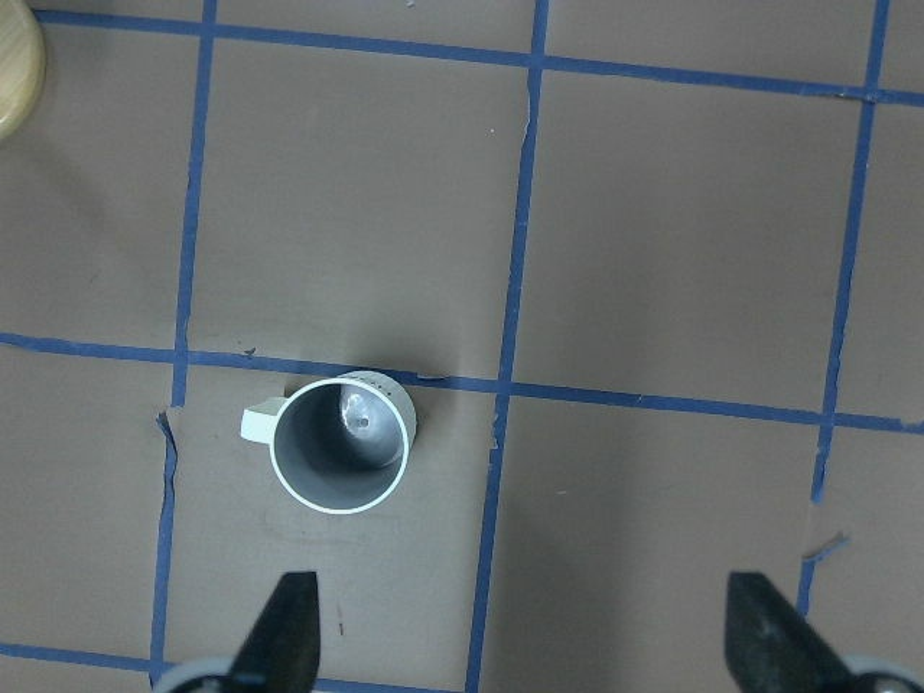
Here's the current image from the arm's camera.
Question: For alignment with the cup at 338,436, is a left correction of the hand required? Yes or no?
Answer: Yes

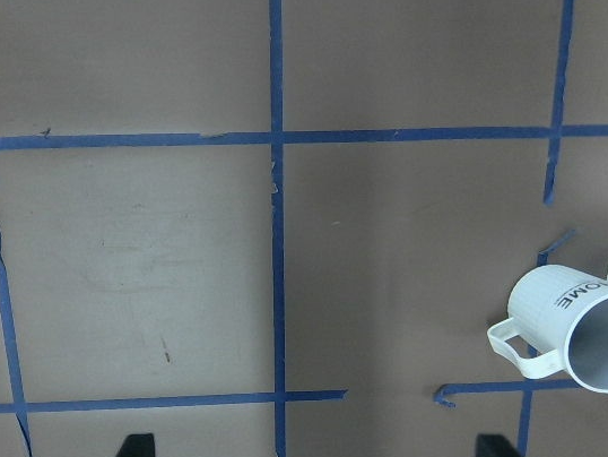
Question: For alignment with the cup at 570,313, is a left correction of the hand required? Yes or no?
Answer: No

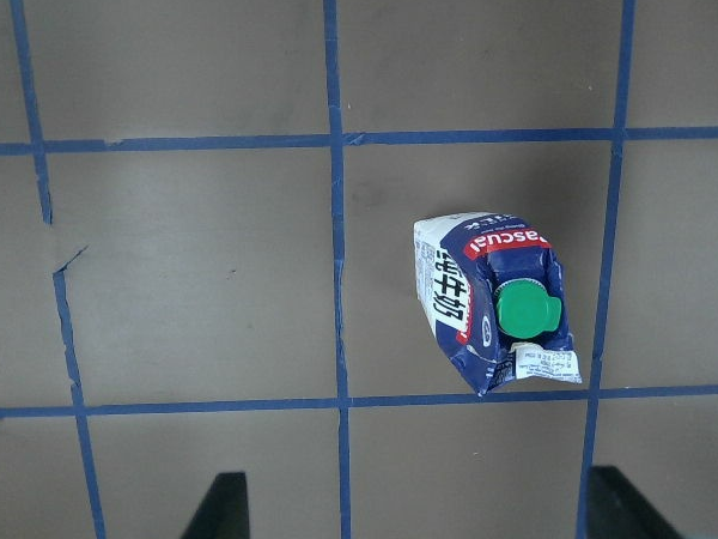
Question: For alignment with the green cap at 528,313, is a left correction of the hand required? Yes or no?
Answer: No

